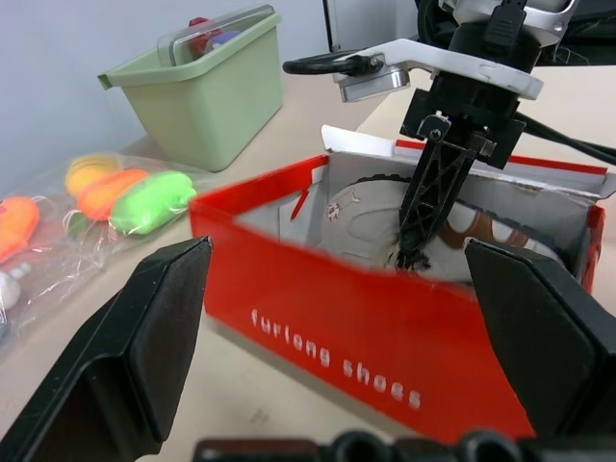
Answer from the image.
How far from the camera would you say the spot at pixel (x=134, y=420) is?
6 cm
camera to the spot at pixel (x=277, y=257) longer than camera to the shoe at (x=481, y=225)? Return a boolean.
false
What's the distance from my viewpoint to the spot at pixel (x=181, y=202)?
41 cm
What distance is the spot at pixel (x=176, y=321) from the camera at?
7 cm
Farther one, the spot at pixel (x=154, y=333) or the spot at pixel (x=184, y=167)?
the spot at pixel (x=184, y=167)
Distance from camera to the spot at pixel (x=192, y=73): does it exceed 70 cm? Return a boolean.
false
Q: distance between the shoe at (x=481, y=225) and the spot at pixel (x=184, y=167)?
40 cm
